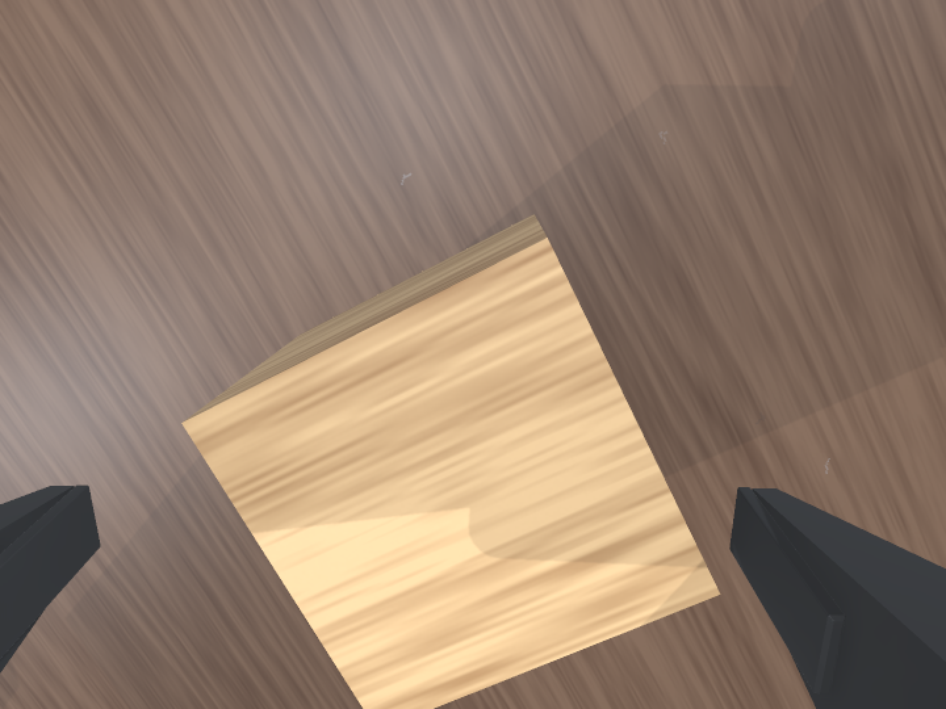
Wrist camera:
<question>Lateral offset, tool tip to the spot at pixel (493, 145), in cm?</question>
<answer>right: 1.3</answer>
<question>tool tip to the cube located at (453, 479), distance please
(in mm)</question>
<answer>11</answer>
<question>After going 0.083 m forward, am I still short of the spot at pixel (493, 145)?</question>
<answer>no</answer>
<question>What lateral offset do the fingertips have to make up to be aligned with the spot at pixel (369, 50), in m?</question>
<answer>left: 0.012</answer>
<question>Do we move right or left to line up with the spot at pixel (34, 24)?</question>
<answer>left</answer>
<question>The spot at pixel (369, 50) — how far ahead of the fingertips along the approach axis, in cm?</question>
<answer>6.1</answer>
